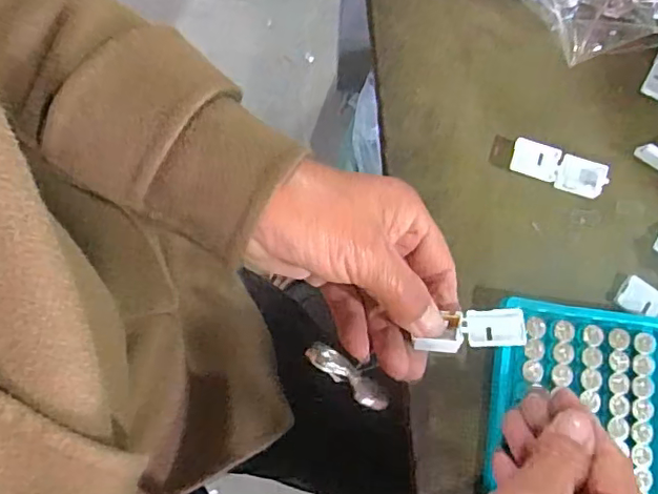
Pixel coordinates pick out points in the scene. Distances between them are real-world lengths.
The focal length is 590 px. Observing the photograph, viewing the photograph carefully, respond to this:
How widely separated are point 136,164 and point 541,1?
0.26 m

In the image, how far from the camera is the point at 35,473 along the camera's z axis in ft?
0.69

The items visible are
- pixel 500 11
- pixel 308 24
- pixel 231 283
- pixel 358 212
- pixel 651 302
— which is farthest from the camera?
pixel 308 24

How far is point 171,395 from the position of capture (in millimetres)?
371

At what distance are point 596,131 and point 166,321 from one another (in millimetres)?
288

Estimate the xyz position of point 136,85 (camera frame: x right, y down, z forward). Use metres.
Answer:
(-0.084, -0.070, 0.256)

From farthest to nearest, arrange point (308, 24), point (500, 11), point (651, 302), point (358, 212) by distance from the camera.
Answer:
point (308, 24), point (500, 11), point (651, 302), point (358, 212)

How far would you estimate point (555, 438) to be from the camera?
0.848 ft

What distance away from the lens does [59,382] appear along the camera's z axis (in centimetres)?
20.6

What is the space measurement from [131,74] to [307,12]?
0.96 metres

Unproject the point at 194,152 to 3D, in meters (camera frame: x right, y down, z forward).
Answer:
(-0.059, -0.042, 0.260)

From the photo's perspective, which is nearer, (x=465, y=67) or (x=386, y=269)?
(x=386, y=269)

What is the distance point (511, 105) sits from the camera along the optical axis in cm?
35.0

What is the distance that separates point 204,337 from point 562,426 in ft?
0.81

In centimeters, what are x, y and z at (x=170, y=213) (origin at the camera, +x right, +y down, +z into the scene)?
(-7.5, -1.6, 27.7)

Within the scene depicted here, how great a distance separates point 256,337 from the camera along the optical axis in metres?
0.43

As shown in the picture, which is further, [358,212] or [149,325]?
[149,325]

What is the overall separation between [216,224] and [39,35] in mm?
114

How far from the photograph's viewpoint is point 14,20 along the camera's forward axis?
10.25 inches

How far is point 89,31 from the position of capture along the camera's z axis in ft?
0.86

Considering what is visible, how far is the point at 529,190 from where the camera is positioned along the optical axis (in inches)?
13.38

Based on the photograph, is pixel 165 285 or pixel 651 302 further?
pixel 165 285
